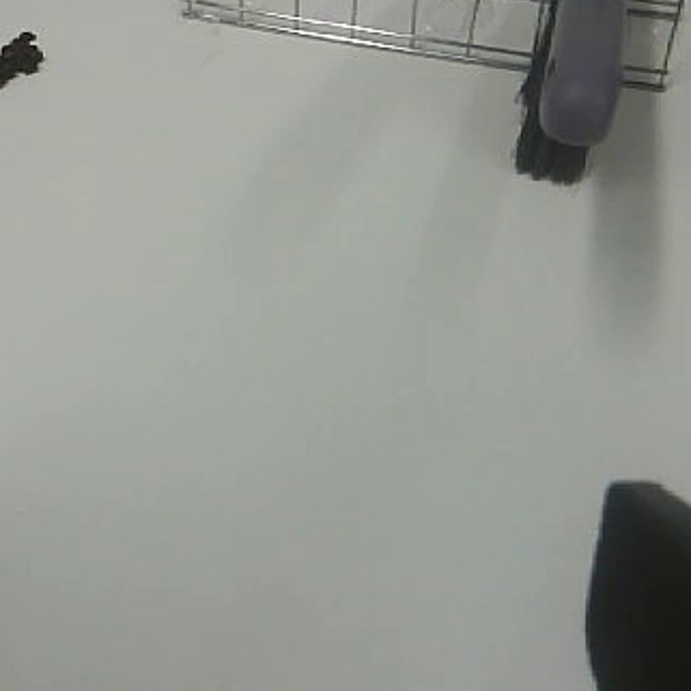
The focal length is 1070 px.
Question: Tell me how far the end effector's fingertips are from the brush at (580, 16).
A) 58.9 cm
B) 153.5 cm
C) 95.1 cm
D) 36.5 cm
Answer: D

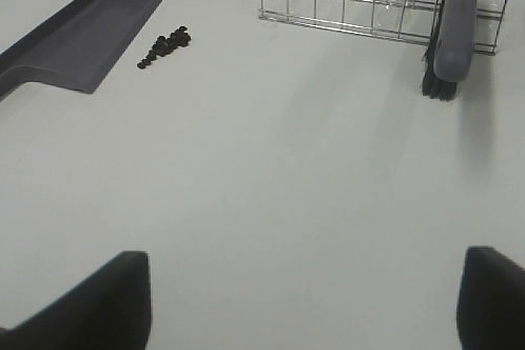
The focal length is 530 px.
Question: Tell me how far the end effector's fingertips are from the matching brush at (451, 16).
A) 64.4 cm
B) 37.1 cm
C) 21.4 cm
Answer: B

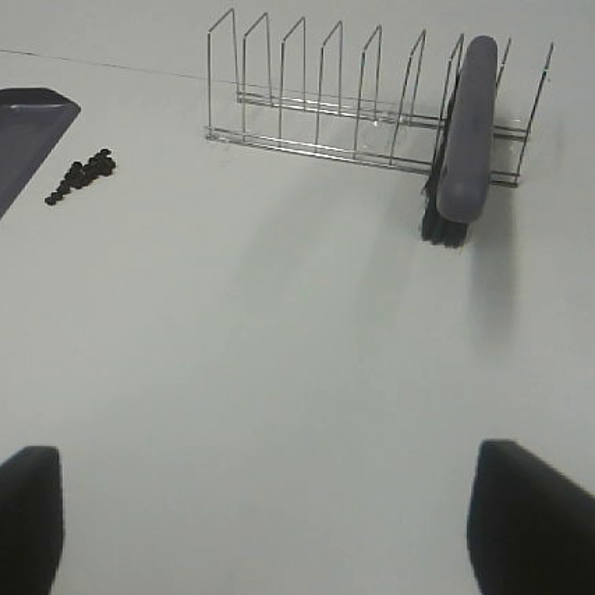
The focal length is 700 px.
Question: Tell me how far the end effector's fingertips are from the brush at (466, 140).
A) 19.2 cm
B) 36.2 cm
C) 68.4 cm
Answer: B

